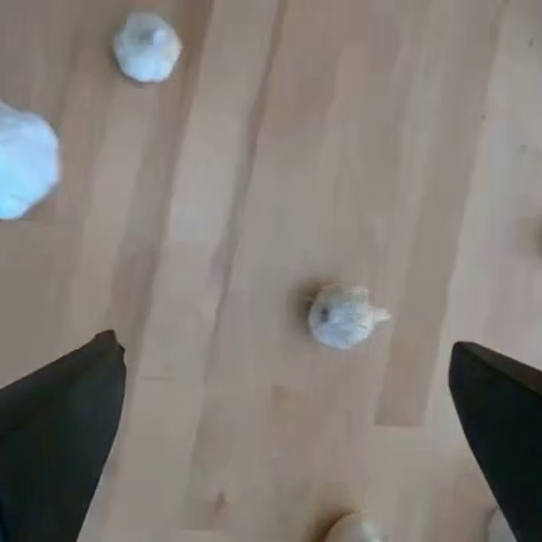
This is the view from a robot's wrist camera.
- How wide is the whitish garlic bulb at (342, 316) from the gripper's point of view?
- Just about 4.5 cm.
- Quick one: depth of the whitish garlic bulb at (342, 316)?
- Close to 30.9 cm.
